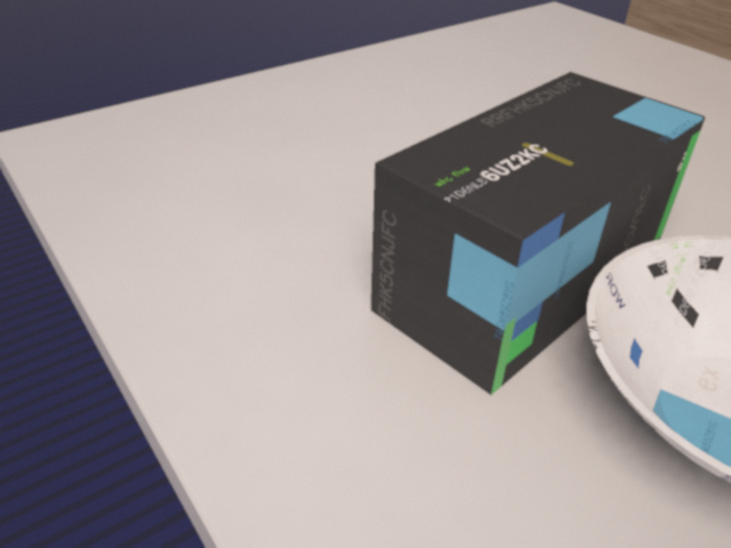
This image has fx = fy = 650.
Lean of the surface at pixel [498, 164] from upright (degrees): 90
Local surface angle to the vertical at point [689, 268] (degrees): 40
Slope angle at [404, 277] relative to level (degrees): 90
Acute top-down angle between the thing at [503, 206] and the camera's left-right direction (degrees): 44
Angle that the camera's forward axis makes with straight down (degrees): 51
